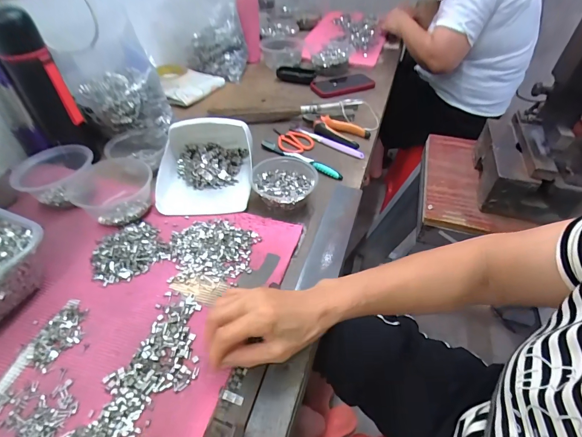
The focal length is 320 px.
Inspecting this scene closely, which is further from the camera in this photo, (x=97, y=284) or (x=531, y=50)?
(x=531, y=50)

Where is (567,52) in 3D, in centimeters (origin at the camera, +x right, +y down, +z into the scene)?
(42.4, -25.4, 49.4)

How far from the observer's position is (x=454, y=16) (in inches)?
35.05

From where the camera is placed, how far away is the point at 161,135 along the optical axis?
2.074 ft

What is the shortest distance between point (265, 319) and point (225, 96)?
0.645 meters

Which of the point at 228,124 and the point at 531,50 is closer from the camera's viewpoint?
the point at 228,124

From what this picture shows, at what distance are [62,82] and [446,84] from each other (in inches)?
43.23

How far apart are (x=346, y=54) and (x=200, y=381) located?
3.117ft

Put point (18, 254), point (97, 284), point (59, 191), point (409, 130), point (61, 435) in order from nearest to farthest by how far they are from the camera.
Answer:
point (61, 435) < point (18, 254) < point (97, 284) < point (59, 191) < point (409, 130)

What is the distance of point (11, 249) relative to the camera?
1.224 ft

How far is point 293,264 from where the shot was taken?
0.454m

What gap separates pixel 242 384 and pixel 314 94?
718mm

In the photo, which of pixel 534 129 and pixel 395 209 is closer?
pixel 534 129

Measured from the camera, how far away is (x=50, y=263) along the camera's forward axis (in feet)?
1.523

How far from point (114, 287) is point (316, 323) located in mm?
268

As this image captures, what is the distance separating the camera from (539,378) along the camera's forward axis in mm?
245

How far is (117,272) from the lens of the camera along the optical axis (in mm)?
422

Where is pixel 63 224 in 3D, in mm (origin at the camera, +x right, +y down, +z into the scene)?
(-353, 9, 501)

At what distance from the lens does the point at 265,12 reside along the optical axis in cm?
114.4

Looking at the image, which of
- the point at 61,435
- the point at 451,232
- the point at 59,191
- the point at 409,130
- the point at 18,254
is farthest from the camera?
the point at 409,130

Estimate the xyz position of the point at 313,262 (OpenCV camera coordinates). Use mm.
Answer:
(31, 61, 447)

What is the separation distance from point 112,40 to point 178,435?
62.2cm

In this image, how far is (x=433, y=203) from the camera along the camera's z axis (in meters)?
0.596
